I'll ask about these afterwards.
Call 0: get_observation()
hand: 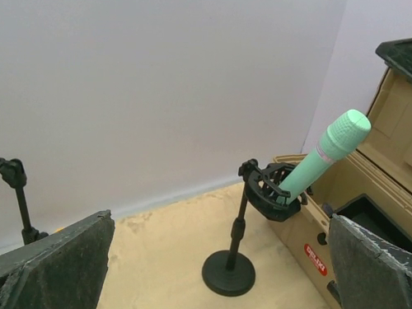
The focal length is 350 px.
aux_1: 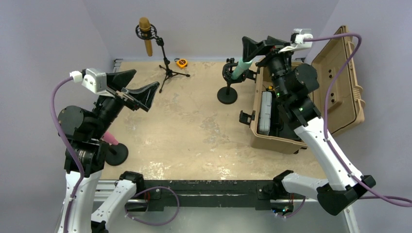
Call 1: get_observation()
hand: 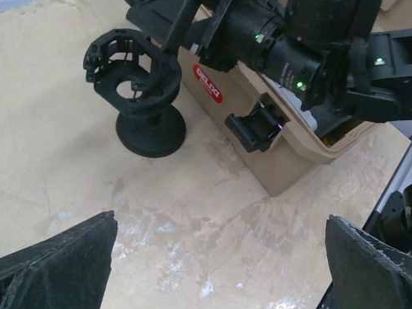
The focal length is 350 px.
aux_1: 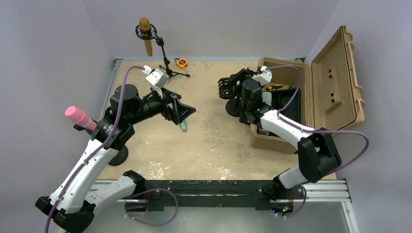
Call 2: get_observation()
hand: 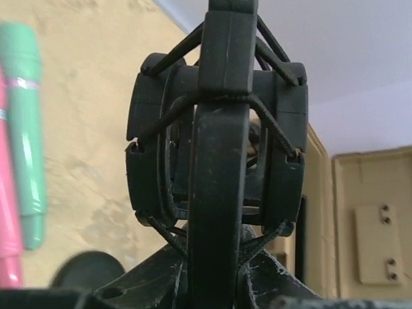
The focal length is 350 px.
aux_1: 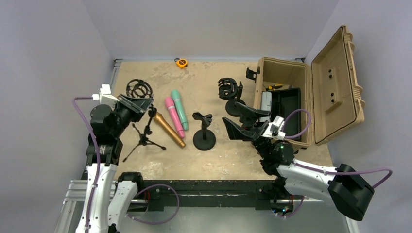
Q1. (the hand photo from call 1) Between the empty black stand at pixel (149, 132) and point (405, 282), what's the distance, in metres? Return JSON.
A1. {"value_m": 0.509}

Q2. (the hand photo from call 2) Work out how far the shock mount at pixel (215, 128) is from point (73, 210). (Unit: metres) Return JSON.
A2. {"value_m": 0.415}

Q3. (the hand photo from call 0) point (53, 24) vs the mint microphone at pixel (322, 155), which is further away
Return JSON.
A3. {"value": "point (53, 24)"}

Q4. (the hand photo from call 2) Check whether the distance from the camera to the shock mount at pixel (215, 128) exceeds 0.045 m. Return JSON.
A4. {"value": true}

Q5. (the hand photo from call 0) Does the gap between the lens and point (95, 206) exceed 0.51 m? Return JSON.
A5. {"value": true}

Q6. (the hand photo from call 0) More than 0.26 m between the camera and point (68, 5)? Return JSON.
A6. {"value": true}

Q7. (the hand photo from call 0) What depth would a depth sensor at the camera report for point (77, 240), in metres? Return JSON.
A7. {"value_m": 0.117}

